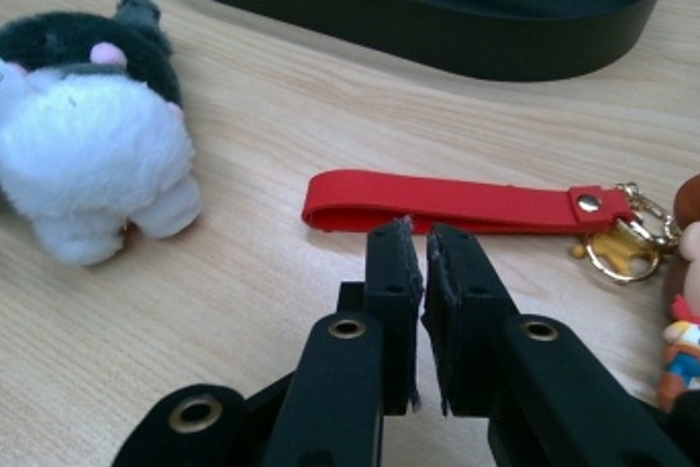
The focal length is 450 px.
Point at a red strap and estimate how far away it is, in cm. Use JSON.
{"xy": [358, 198], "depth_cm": 14.3}
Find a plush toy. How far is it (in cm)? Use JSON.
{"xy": [84, 141], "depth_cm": 11.7}
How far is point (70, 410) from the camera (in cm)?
12.3
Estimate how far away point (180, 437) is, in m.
0.053
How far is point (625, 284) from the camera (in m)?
0.142
